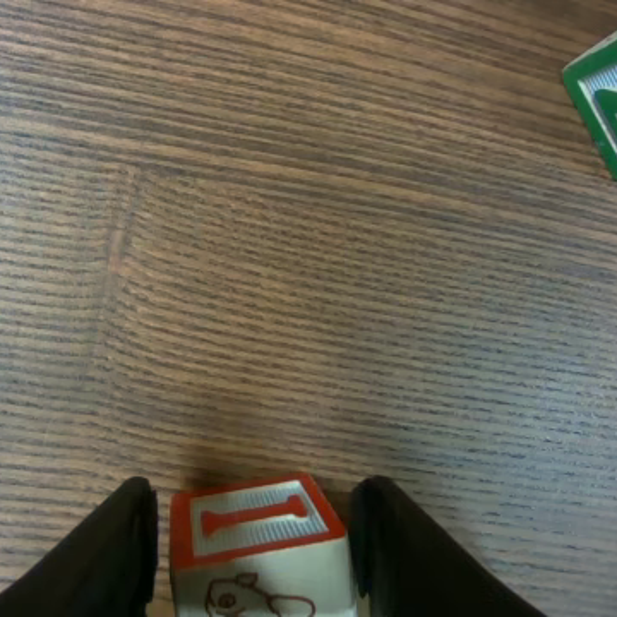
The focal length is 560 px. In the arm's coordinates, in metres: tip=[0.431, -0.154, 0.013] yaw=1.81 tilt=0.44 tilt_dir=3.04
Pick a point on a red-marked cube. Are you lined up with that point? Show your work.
Red-marked cube: pixel (254, 535)
Going straight down, the gripper lands at: (256, 499)
Offset right in the picture ≈ -0.001 m
Offset up in the picture ≈ -0.004 m
Picture right, in the arm's axes = (cos(yaw), sin(yaw)) = (cos(1.81), sin(1.81)) = (-0.237, 0.972)
Picture up, in the arm's axes = (-sin(yaw), cos(yaw)) = (-0.972, -0.237)
Move = offset right * picture right + offset up * picture up = -0.001 * (-0.237, 0.972) + (-0.004) * (-0.972, -0.237) = (0.004, 0.000) m
Target = tip + move = (0.431, -0.154) + (0.004, 0.000) = (0.435, -0.154) m
Distance to move = sqrt(0.004^2 + 0.000^2) = 0.004 m
Lined up (within 0.02 m)? 0.004 < 0.02, so yes
